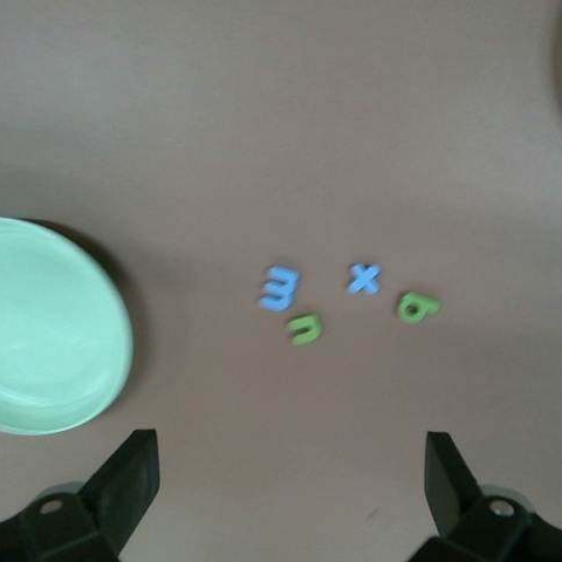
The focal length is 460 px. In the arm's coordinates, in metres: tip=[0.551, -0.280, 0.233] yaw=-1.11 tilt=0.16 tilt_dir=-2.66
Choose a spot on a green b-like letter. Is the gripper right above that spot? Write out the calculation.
Green b-like letter: at (413, 307)
Going straight down, the gripper lands at: (306, 288)
Gap right in the image ≈ 0.094 m
Gap up in the image ≈ -0.020 m
Image right, in the arm's axes = (cos(yaw), sin(yaw)) = (cos(-1.11), sin(-1.11)) = (0.445, -0.896)
Image up, in the arm's axes = (-sin(yaw), cos(yaw)) = (0.896, 0.445)
Move = gap right × image right + gap up × image up = 0.094 × (0.445, -0.896) + (-0.020) × (0.896, 0.445) = (0.024, -0.093) m
Target = tip + move = (0.551, -0.280) + (0.024, -0.093) = (0.575, -0.373) m
Length of the move = √(0.024² + (-0.093)²) = 0.096 m
Lined up (within 0.02 m)? 0.096 ≥ 0.02, so no
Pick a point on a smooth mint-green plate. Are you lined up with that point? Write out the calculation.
Smooth mint-green plate: at (36, 328)
Going straight down, the gripper lands at: (306, 288)
Gap right in the image ≈ -0.244 m
Gap up in the image ≈ -0.031 m
Image right, in the arm's axes = (cos(yaw), sin(yaw)) = (cos(-1.11), sin(-1.11)) = (0.445, -0.896)
Image up, in the arm's axes = (-sin(yaw), cos(yaw)) = (0.896, 0.445)
Move = gap right × image right + gap up × image up = -0.244 × (0.445, -0.896) + (-0.031) × (0.896, 0.445) = (-0.136, 0.205) m
Target = tip + move = (0.551, -0.280) + (-0.136, 0.205) = (0.415, -0.075) m
Length of the move = √((-0.136)² + 0.205²) = 0.246 m
Lined up (within 0.02 m)? 0.246 ≥ 0.02, so no
